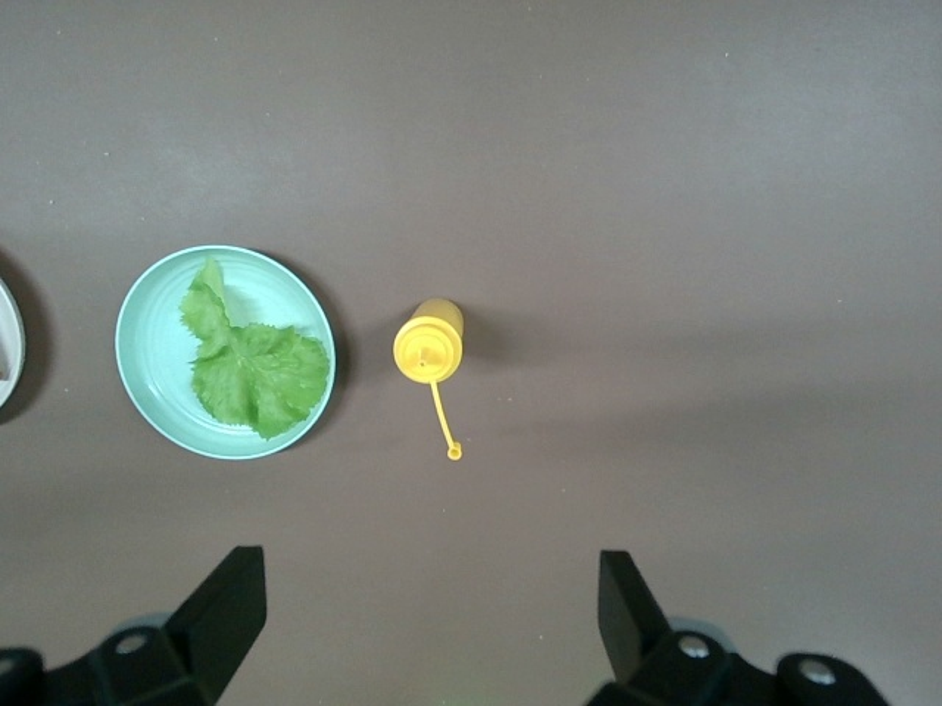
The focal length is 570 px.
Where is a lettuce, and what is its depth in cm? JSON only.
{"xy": [252, 368], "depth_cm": 52.3}
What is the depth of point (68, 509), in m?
0.573
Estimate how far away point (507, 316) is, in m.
0.528
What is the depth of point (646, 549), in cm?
58.2
